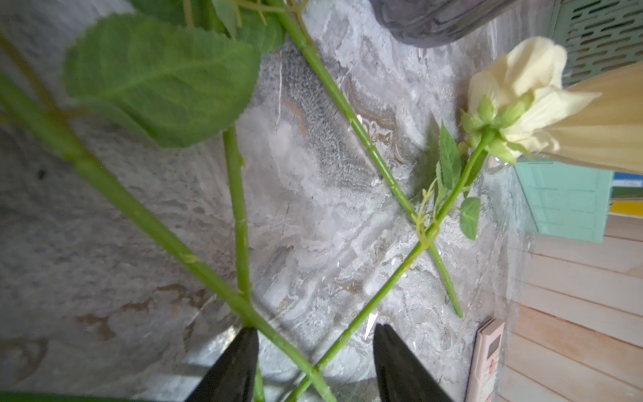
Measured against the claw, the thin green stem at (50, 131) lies left.
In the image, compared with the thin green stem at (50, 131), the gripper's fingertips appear lower.
